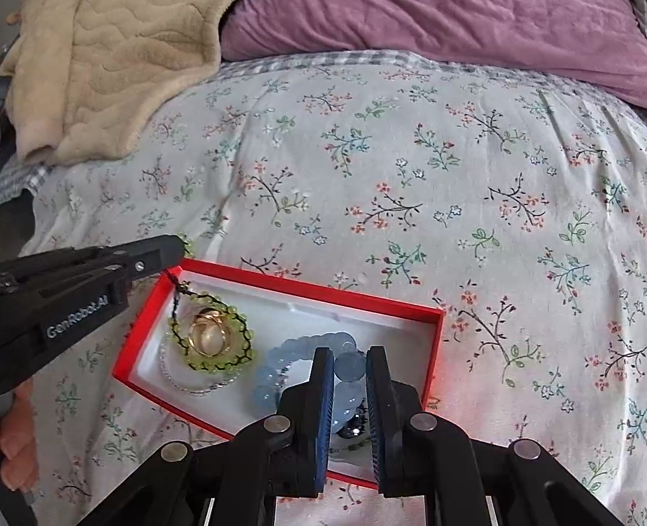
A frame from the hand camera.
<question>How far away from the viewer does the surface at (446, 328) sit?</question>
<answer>Approx. 210 millimetres</answer>
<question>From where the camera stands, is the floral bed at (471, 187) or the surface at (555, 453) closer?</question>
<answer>The surface at (555, 453)</answer>
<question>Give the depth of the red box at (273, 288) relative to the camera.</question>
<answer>Approx. 202 millimetres</answer>
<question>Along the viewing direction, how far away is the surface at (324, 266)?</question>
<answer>Approx. 255 millimetres</answer>
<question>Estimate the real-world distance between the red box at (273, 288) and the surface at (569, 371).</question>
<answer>Approx. 201 millimetres</answer>
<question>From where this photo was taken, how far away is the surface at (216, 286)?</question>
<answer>Approx. 216 millimetres</answer>
